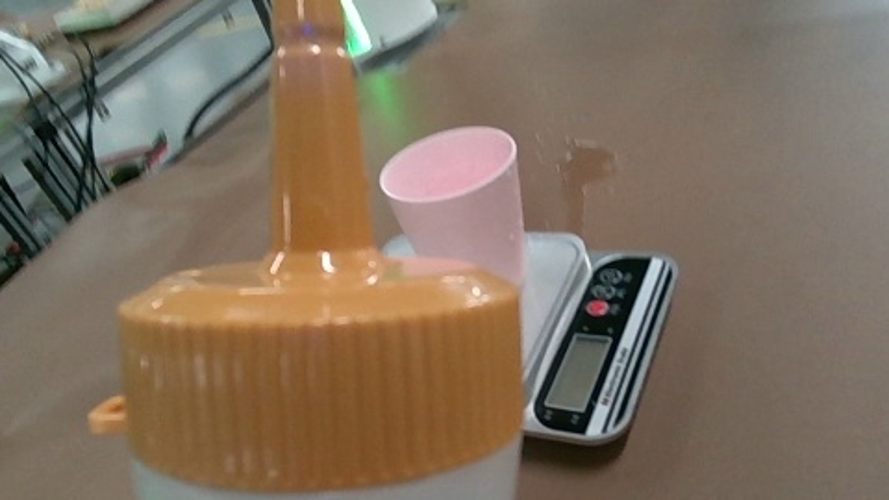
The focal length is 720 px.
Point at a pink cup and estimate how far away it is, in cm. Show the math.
Location: (476, 226)
Edge pixels: (396, 215), (522, 202)
Size in pixels = sqrt((522 - 396)**2 + (215 - 202)**2) = 127 px
Actual size ~ 6.7 cm
Depth = focal length * actual size / size in pixels = 720 * 6.7 / 127 = 38.0 cm
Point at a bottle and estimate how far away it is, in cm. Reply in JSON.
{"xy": [319, 412], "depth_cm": 7.3}
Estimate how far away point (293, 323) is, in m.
0.072
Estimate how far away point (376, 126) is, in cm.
75.5
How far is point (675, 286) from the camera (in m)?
0.413
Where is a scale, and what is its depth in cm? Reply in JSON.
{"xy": [595, 308], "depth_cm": 41.4}
